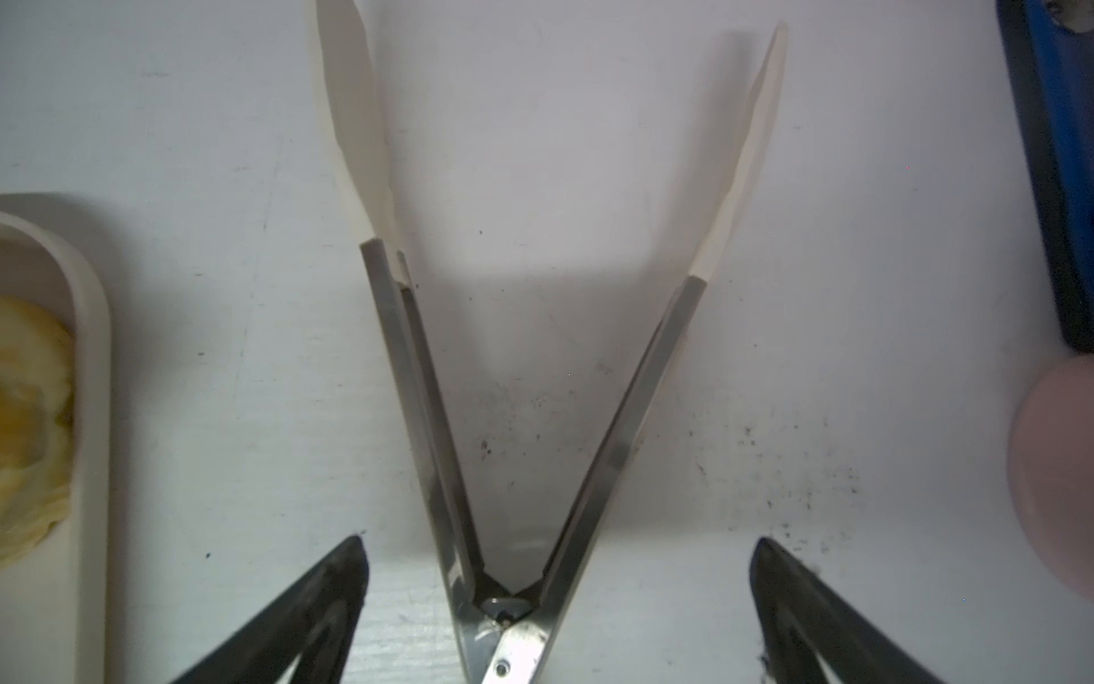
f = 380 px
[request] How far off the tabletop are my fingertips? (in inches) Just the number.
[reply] 1.5
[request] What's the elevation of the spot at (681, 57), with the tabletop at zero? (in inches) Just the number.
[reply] 0.0
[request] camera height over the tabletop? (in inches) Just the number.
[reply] 5.5
